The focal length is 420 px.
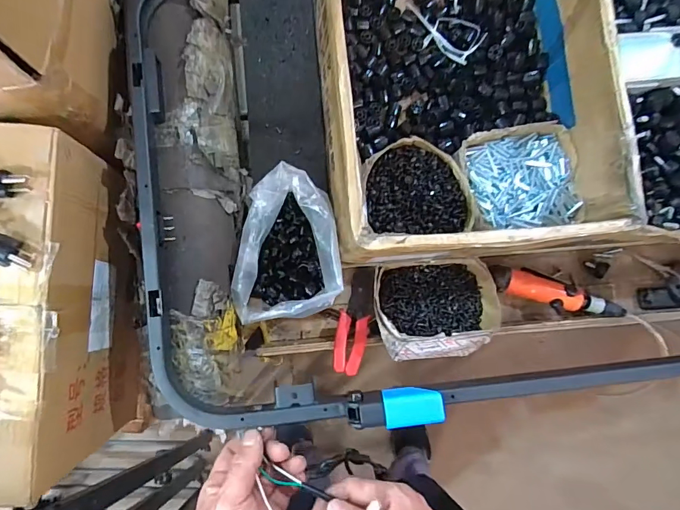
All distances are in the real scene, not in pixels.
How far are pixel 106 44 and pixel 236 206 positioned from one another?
23.6 cm

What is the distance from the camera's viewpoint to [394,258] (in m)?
0.628

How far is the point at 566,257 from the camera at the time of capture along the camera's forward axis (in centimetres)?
75.1

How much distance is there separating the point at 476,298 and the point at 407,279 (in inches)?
4.17

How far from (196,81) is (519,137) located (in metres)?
0.461

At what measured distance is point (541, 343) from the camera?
1.423 meters

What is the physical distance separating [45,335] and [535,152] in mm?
654

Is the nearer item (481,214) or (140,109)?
(140,109)

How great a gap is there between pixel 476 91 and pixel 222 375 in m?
0.556

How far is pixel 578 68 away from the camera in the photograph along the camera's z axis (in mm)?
607

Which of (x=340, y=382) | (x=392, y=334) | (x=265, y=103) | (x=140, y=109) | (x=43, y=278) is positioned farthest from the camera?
(x=340, y=382)

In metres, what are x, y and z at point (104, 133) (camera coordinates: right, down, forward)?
(-0.281, -0.145, 0.471)

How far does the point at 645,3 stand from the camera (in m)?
0.732

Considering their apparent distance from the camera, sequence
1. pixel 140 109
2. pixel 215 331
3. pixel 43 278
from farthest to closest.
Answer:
pixel 215 331, pixel 140 109, pixel 43 278

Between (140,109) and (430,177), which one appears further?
(430,177)

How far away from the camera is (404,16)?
686 millimetres

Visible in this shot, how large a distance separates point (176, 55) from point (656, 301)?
0.829 meters

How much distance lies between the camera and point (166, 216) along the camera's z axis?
0.421 metres

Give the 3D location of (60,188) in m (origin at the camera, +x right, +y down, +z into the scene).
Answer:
(-0.263, -0.063, 0.368)

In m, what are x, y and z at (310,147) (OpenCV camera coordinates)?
(-0.050, -0.175, 0.673)

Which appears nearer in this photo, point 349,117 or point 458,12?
point 349,117

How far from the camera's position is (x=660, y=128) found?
71.3cm

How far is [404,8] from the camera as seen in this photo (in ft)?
2.214
